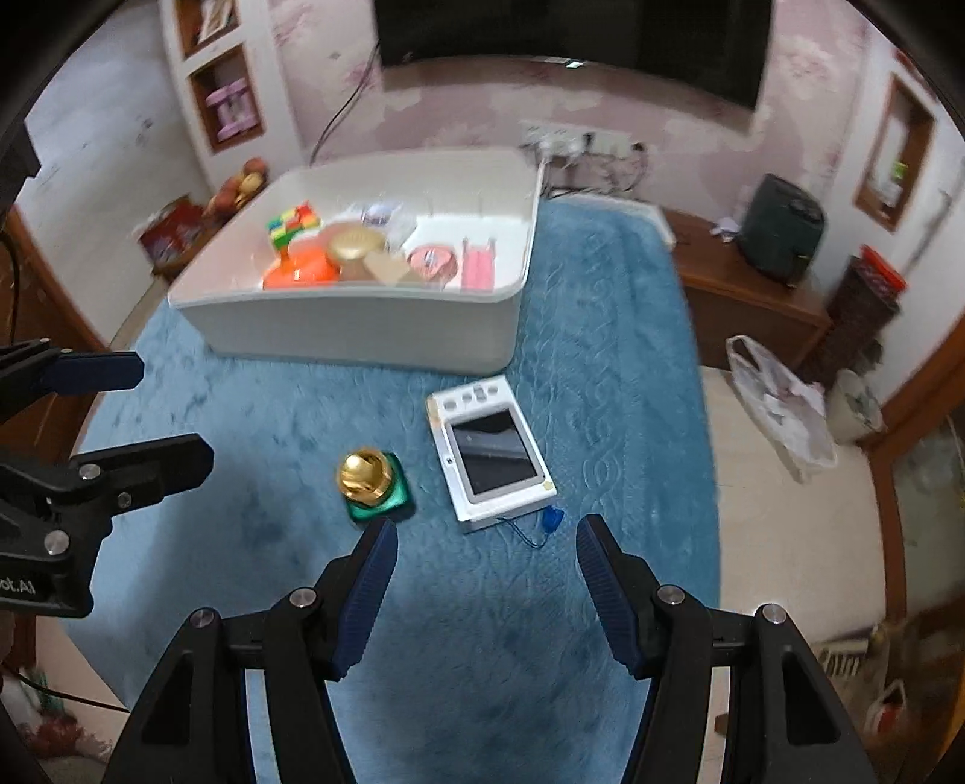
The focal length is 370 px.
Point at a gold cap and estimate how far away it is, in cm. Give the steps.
Pixel: (373, 485)
Edge pixels: (352, 501), (378, 450)
Size in pixels = √((378 - 352)² + (501 - 450)²) = 57 px
Actual size ≈ 3.1 cm
Depth = focal length × actual size / size in pixels = 370 × 3.1 / 57 = 20.1 cm
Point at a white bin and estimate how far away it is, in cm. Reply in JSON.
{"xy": [361, 332], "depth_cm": 23.7}
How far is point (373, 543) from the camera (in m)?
0.10
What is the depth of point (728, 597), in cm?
75.6
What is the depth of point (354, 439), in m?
0.25
